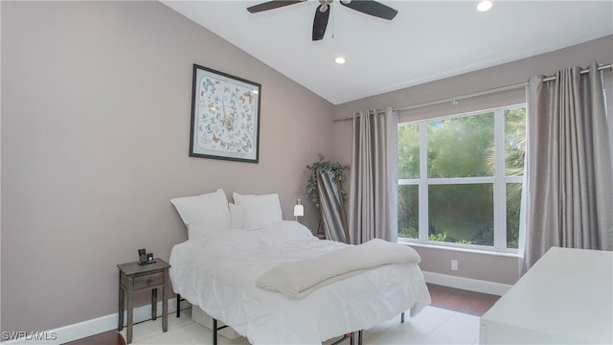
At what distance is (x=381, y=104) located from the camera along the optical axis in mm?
4562

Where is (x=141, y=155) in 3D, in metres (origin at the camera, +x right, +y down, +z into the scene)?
(-1.57, -0.16, 2.95)

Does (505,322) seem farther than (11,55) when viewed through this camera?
No

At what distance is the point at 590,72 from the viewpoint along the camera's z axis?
292 centimetres

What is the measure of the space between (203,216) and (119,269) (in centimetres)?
84

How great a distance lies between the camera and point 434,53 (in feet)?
11.4

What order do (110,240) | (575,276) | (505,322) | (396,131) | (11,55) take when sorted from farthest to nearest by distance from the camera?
1. (396,131)
2. (110,240)
3. (11,55)
4. (575,276)
5. (505,322)

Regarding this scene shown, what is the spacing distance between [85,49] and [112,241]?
1665mm

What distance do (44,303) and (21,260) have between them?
382 mm

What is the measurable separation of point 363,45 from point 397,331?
9.58ft

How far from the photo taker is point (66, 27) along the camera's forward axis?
8.30 ft

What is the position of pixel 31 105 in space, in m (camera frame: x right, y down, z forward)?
(-2.09, -0.51, 2.36)

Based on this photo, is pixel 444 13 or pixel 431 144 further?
pixel 431 144

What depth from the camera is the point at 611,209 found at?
2.76m

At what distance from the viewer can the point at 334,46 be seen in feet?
11.8

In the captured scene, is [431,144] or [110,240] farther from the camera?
[431,144]

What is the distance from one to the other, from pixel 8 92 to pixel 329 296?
2.70 m

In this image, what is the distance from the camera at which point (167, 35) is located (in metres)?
3.17

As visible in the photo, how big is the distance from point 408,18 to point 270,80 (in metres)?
1.88

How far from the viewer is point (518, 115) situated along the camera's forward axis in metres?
3.55

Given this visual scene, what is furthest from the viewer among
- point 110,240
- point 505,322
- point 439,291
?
point 439,291

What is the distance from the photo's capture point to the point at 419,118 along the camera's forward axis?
13.9 feet

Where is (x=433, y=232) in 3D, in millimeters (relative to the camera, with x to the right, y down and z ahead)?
(1701, 803, 4164)
